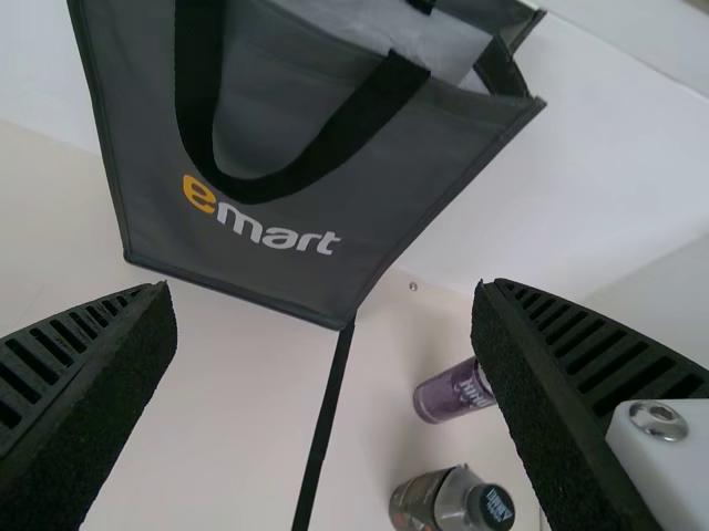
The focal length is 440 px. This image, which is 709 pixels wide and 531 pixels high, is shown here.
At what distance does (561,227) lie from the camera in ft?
1.758

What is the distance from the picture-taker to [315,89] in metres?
0.255

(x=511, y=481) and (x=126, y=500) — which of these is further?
(x=511, y=481)

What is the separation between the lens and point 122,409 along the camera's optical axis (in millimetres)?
87

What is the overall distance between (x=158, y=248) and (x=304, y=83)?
0.320 m

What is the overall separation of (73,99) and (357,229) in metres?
0.402

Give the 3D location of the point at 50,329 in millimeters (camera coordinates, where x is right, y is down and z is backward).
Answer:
(-61, 13, -87)

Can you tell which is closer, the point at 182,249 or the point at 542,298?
the point at 542,298

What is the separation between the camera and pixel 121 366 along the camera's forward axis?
0.087 meters

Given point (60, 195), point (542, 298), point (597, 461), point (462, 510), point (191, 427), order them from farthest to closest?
point (60, 195), point (191, 427), point (462, 510), point (542, 298), point (597, 461)

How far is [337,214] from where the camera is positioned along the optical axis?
1.193ft

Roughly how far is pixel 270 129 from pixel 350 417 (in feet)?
1.243

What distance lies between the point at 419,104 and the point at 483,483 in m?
0.337

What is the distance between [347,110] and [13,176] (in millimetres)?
506

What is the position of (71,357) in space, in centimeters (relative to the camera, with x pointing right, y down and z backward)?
(-5.3, 1.8, -8.1)

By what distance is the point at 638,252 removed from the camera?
54.2 cm

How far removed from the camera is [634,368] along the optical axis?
74 millimetres

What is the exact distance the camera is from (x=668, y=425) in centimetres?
5.9

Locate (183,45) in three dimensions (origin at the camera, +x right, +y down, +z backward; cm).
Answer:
(-9.6, -12.2, -24.0)

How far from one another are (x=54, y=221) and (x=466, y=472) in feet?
1.813

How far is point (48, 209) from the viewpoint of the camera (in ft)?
1.742

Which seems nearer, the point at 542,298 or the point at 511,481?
the point at 542,298

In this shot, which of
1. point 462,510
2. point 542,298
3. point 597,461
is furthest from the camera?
point 462,510
